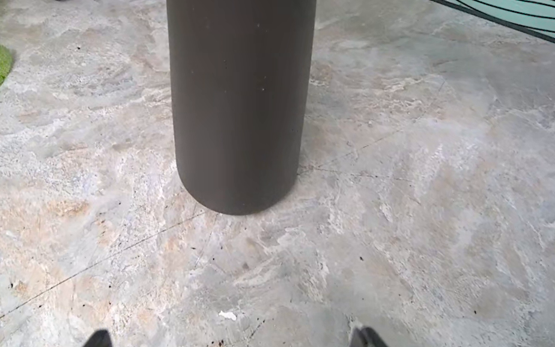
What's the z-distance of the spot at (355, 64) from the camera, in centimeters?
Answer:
43.7 cm
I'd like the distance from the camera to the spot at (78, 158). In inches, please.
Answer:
13.0 in
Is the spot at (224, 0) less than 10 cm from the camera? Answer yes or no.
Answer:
no
